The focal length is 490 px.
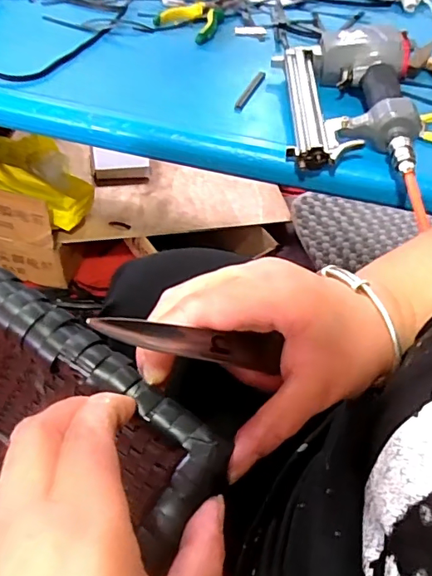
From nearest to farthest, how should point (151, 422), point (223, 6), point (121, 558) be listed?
point (121, 558) < point (151, 422) < point (223, 6)

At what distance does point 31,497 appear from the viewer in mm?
145

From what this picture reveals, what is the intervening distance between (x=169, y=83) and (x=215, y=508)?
1.942 ft

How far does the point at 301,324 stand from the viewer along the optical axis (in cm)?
22.0

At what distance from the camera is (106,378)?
220 millimetres

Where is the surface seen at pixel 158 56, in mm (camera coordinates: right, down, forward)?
(-82, -324, 703)

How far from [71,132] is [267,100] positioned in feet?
0.83

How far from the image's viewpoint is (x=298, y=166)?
0.54m

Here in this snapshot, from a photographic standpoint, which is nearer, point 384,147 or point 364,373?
point 364,373

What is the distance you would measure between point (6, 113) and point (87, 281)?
0.50 metres

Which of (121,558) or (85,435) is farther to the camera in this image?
(85,435)

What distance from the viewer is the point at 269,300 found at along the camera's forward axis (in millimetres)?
219

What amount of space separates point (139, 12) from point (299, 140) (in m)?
0.43

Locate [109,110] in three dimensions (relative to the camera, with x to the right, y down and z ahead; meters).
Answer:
(-0.129, -0.212, 0.595)

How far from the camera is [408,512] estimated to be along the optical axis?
0.554 feet

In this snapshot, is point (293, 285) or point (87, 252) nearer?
point (293, 285)

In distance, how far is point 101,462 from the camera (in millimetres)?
156

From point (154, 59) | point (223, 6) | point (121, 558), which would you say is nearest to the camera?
point (121, 558)

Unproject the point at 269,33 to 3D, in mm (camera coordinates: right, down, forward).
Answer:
(81, -389, 779)

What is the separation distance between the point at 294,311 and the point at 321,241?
0.83m

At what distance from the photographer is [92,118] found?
0.59 meters

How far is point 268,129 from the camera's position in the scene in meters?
0.59
